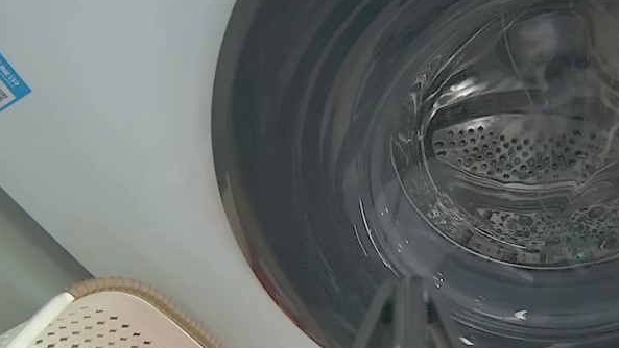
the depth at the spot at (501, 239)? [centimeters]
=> 43.9 cm from the camera.
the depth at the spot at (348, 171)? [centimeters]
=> 40.1 cm from the camera.
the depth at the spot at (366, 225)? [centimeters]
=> 42.2 cm from the camera.
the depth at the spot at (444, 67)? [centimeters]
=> 36.3 cm from the camera.
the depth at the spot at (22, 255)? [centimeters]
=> 51.6 cm from the camera.
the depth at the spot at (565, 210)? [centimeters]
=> 40.6 cm from the camera.
